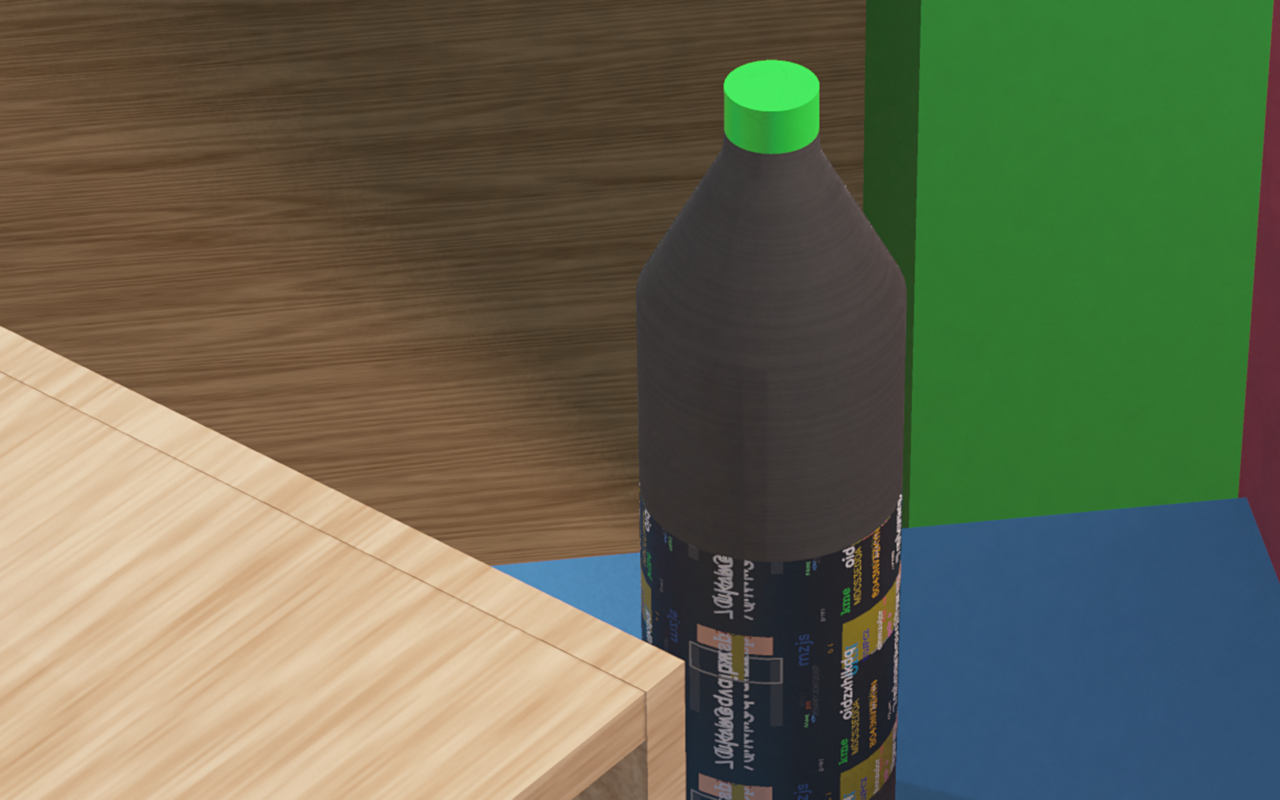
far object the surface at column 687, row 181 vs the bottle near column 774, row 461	The surface at column 687, row 181.
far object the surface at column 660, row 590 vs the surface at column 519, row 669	The surface at column 660, row 590.
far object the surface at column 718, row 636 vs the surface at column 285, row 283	The surface at column 285, row 283.
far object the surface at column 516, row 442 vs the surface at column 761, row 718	The surface at column 516, row 442.
